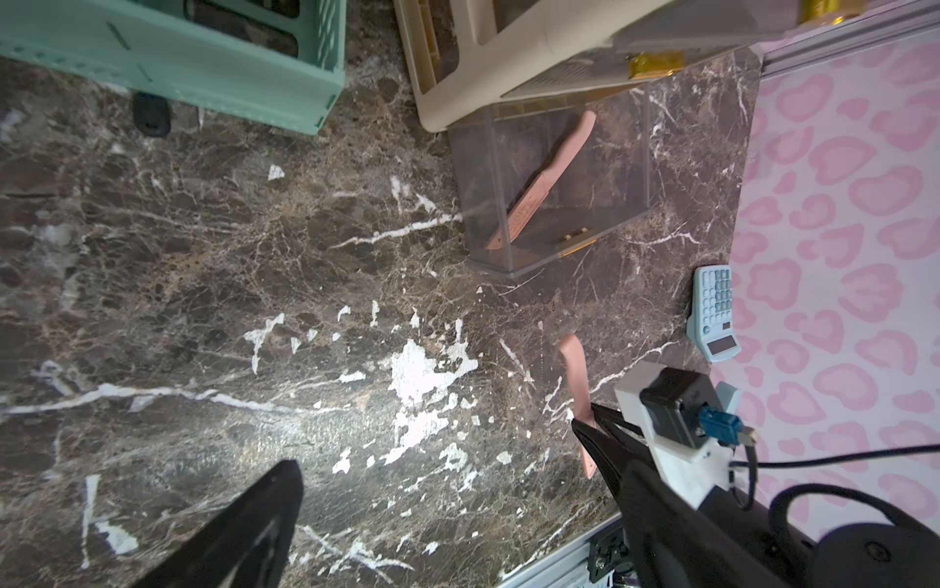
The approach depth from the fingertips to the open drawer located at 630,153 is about 0.38 m.
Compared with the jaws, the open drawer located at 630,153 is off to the right.
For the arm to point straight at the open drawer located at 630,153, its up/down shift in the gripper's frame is 0.05 m up.
